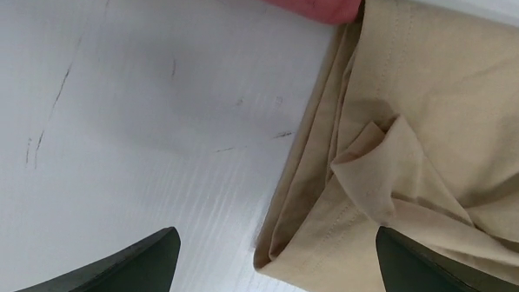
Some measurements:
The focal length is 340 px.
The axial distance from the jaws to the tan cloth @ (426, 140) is 5.8 centimetres.
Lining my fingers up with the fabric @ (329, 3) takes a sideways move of 2.3 centimetres right.
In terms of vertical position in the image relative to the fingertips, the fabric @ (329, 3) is further up.
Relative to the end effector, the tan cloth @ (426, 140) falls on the right.
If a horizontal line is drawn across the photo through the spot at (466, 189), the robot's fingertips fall below it.
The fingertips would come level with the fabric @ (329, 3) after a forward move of 7.5 centimetres.
